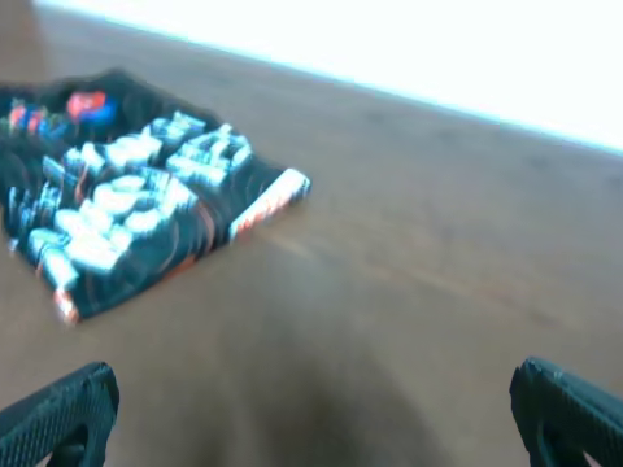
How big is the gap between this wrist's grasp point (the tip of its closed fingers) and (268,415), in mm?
150

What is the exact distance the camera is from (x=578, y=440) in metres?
0.073

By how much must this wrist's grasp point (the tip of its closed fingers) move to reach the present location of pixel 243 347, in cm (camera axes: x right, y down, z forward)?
(-4.1, 3.5, 16.0)

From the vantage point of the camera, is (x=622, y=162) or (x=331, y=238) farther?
(x=622, y=162)

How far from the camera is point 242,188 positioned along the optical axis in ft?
1.068

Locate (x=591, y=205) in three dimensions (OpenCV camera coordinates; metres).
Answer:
(0.293, -0.029, 0.436)

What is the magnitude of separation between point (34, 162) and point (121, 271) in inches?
4.24

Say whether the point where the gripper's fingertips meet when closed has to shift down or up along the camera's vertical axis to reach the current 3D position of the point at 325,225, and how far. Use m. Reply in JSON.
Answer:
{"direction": "up", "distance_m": 0.041}

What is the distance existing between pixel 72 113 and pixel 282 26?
0.315m

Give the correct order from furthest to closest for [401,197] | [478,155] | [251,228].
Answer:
1. [478,155]
2. [401,197]
3. [251,228]

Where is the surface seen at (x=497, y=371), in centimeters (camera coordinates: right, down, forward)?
(12.1, 9.0, 27.1)

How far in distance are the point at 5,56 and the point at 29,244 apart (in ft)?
1.055

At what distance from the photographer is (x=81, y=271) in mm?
261

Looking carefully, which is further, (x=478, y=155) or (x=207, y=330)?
(x=478, y=155)

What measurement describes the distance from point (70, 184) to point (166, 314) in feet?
0.376

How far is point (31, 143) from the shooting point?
30.5 centimetres

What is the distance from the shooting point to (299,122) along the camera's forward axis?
463 mm

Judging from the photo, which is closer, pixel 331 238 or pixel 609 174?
pixel 331 238

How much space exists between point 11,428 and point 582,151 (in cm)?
62.0

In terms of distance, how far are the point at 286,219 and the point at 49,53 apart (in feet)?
1.227

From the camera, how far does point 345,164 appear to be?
1.369ft

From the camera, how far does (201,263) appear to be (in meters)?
0.297

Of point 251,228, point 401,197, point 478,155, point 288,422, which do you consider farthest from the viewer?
point 478,155

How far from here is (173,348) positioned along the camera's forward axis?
0.248 m

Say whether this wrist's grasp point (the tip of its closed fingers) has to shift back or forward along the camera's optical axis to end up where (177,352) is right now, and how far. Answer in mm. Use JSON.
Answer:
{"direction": "forward", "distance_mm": 151}

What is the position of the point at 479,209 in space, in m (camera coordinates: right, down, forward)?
(0.159, -0.023, 0.398)

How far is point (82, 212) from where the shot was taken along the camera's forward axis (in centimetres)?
28.0
